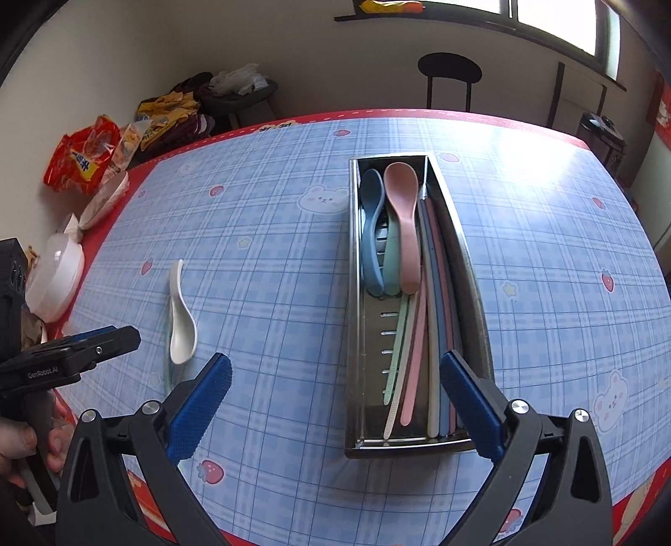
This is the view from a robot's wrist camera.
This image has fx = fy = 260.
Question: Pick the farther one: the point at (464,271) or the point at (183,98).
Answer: The point at (183,98).

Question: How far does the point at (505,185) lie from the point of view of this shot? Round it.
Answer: 27 cm.

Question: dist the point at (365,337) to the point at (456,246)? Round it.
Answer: 11 cm.

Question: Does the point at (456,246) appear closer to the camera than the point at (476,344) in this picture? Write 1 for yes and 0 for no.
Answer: 0

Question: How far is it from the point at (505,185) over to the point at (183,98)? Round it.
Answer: 108 cm.

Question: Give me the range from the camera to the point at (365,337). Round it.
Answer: 21 cm.

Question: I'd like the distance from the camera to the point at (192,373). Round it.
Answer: 21 cm.

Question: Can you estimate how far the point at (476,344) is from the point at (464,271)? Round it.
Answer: 6 cm.

